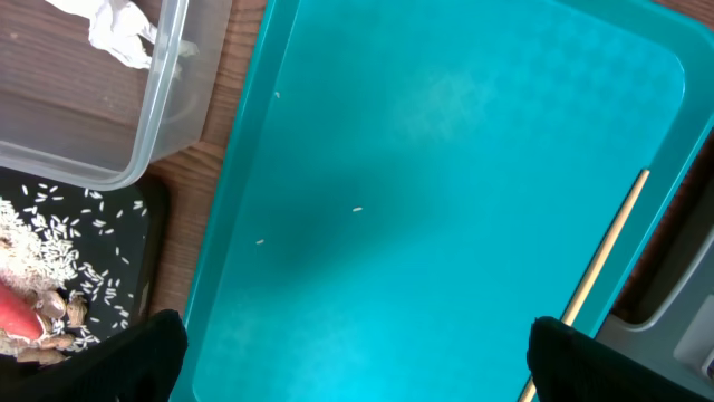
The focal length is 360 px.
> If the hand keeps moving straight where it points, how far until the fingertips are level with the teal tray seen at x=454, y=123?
17.9cm
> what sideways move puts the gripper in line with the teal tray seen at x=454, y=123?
6.8cm right
